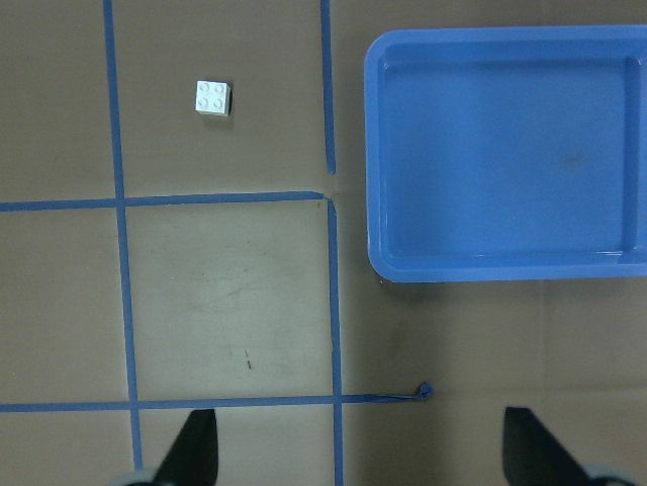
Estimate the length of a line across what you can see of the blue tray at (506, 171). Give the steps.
Actual span ≈ 26.2 cm
Opposite edges: (505, 29), (510, 279)
Span in the image = sqrt((510 - 505)^2 + (279 - 29)^2) = 250 px
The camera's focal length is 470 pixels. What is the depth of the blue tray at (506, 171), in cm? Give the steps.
Depth = focal length * actual span / span in the image = 470 * 26.2 / 250 = 49.3 cm
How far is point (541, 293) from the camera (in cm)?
53.8
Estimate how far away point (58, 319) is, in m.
0.545
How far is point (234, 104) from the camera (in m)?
0.525
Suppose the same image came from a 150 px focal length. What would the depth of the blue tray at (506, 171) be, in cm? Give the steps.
Depth = focal length * actual span / span in the image = 150 * 26.2 / 250 = 15.7 cm
